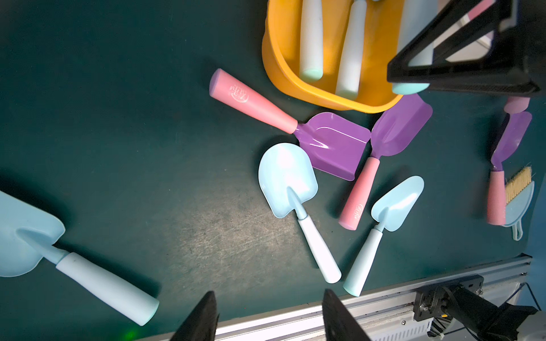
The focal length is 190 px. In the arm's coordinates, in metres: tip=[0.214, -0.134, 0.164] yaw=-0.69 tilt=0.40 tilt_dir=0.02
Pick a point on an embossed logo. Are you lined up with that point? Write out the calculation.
Embossed logo: pixel (239, 95)
Spot straight below the gripper: (232, 196)
Gap right in the picture ~ 0.008 m
Gap up in the picture ~ 0.106 m
Picture right, in the arm's axes = (cos(yaw), sin(yaw)) = (cos(-0.69), sin(-0.69)) = (0.771, -0.637)
Picture up, in the arm's axes = (-sin(yaw), cos(yaw)) = (0.637, 0.771)
Move = gap right * picture right + gap up * picture up = 0.008 * (0.771, -0.637) + 0.106 * (0.637, 0.771) = (0.074, 0.077) m
New position = tip + move = (0.214, -0.134) + (0.074, 0.077) = (0.288, -0.057) m
Distance to move = sqrt(0.074**2 + 0.077**2) = 0.107 m
Lined up (within 0.02 m)? 0.107 >= 0.02, so no
